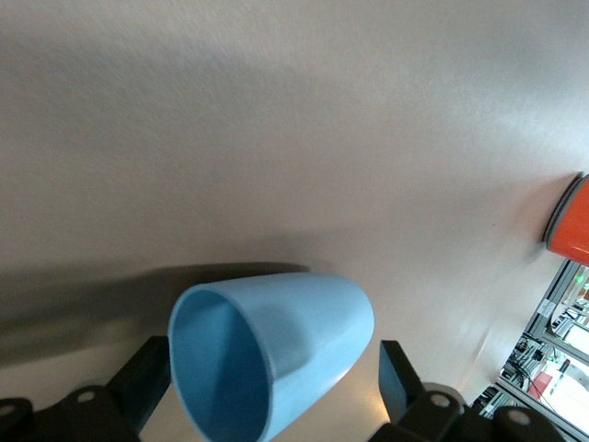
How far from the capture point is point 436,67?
0.814 ft

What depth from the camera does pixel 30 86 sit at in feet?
0.361

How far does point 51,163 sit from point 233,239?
0.090 metres

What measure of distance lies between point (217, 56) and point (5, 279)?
0.115 meters

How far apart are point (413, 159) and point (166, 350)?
22.1cm

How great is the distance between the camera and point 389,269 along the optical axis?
0.331m

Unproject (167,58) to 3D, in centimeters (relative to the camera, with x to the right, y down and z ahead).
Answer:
(-4.8, -6.2, 13.2)

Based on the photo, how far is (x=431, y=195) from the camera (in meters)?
0.325

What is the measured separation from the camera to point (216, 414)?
170 millimetres

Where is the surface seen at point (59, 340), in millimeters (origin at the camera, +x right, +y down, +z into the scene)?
(-101, 49, 149)

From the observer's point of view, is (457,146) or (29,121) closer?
(29,121)

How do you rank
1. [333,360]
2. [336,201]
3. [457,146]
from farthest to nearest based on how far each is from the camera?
[457,146]
[336,201]
[333,360]

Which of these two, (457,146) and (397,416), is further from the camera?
(457,146)

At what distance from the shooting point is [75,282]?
14.4 centimetres

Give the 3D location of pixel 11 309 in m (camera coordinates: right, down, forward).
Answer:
(-0.107, 0.032, 0.132)

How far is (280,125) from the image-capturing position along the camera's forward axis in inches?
7.07

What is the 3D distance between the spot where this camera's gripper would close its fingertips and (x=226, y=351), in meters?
0.040

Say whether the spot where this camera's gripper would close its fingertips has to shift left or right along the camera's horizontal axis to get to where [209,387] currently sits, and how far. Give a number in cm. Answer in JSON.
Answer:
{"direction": "left", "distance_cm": 3.4}

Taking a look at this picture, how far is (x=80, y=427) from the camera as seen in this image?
87mm

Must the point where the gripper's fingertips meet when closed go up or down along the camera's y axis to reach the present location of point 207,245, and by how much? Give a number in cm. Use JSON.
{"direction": "up", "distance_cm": 5.2}

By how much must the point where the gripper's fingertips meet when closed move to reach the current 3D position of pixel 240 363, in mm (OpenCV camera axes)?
(-21, 14, 31)

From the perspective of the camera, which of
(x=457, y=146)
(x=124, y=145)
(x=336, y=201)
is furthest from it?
(x=457, y=146)

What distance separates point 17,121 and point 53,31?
0.098 ft

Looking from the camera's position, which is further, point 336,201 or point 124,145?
point 336,201

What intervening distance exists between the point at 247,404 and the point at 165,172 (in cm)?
12.3

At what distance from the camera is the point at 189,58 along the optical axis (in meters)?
0.137

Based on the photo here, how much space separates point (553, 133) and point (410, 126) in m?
0.375
